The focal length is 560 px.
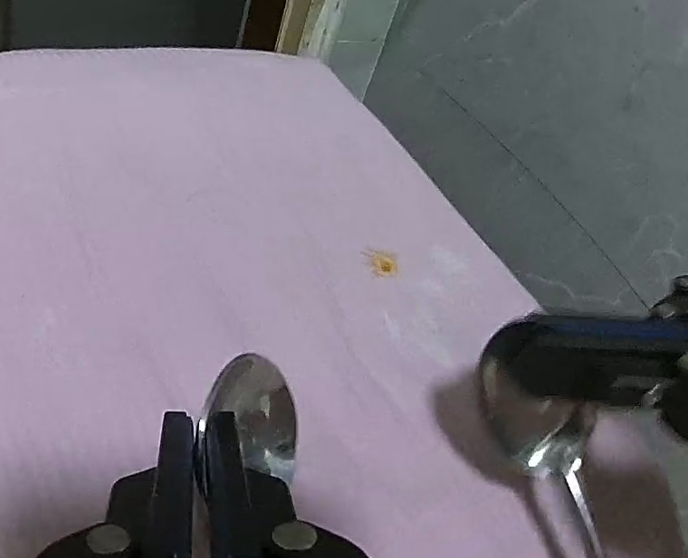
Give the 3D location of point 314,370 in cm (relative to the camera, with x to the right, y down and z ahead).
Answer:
(-0.8, 2.7, 16.3)

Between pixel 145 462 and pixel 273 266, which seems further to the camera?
pixel 273 266

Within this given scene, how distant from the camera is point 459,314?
203mm

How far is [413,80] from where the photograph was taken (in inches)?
29.88

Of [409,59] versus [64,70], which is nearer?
[64,70]

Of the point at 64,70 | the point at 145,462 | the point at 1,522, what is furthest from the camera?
the point at 64,70

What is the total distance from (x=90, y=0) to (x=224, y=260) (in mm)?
870

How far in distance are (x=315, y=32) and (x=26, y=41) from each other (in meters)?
0.50

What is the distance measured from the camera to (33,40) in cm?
78.0

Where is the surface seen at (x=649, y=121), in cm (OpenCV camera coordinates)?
(33.3, -15.9, 50.9)

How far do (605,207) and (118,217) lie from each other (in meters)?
0.56

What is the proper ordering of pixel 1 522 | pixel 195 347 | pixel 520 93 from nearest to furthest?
pixel 1 522 → pixel 195 347 → pixel 520 93

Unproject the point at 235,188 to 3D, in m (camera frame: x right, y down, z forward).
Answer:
(-0.039, -0.033, 0.201)

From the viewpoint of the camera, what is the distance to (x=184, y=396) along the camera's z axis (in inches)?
5.58

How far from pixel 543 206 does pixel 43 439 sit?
63.4 centimetres

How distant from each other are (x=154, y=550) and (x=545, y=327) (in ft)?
0.35

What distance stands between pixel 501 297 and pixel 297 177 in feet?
0.31

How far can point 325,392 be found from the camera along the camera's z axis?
15.9 centimetres

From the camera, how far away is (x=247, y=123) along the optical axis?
0.754 ft

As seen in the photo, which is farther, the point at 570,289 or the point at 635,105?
the point at 570,289

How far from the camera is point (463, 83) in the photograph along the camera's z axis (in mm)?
691

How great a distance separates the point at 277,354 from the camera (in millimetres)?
162

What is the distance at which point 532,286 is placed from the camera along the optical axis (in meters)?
0.69
